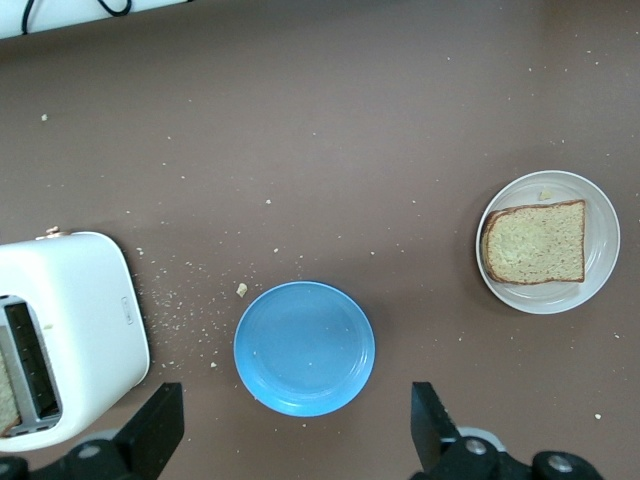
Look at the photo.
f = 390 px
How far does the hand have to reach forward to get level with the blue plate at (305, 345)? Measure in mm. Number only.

386

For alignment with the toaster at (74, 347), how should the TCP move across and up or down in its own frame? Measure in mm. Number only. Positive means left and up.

(255, -69)

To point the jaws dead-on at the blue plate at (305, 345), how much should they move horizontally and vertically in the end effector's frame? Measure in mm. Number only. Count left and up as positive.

(16, -118)

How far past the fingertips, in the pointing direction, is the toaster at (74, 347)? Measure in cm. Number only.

23.8

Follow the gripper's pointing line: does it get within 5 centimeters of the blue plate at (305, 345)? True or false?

false

